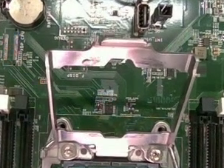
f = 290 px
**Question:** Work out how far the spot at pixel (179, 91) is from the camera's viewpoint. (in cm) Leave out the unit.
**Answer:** 16.9

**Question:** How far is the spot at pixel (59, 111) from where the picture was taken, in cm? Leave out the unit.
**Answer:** 16.3

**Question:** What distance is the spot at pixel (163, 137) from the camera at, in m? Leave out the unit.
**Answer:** 0.164

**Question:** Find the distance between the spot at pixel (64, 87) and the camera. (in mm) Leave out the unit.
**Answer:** 164

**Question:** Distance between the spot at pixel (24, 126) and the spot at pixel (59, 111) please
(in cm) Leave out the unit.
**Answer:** 2.1

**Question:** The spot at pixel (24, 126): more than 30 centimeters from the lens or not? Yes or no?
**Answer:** no

